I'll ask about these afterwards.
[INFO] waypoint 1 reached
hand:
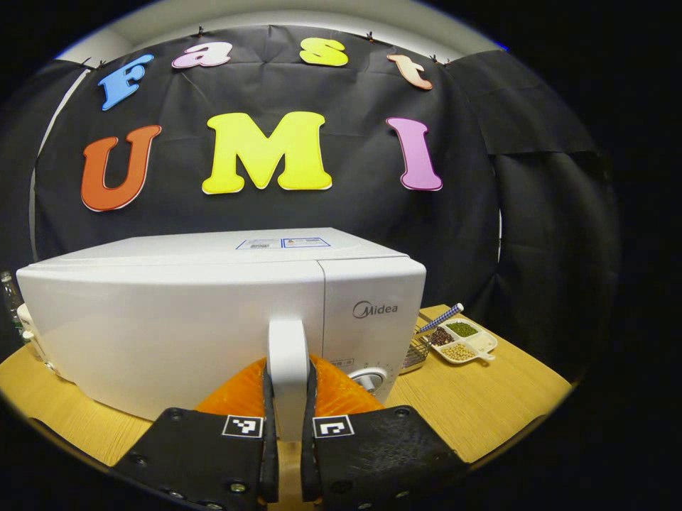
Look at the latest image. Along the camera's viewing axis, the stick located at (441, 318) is 293 millimeters out.
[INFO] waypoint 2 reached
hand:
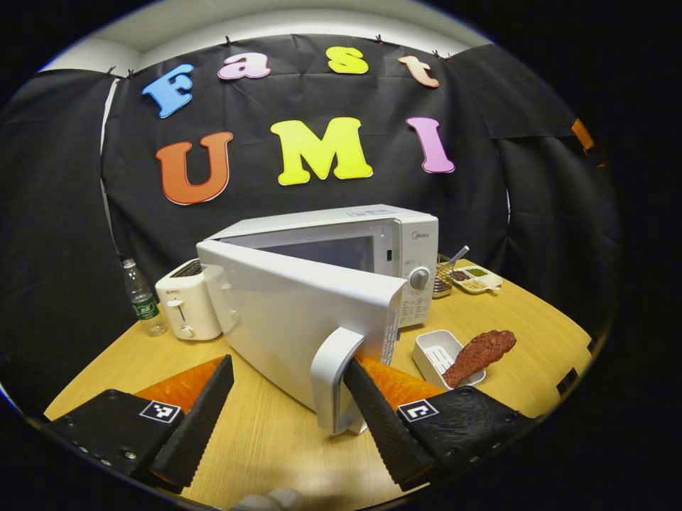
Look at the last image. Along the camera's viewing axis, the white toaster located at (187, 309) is 355 millimeters out.
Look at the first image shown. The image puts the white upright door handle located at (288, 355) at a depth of 105 millimeters.
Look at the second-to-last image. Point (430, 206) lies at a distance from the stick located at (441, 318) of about 491 millimeters.
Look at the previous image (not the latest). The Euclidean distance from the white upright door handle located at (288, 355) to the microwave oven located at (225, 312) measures 47 millimeters.
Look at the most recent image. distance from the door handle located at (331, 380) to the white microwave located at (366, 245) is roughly 324 millimeters
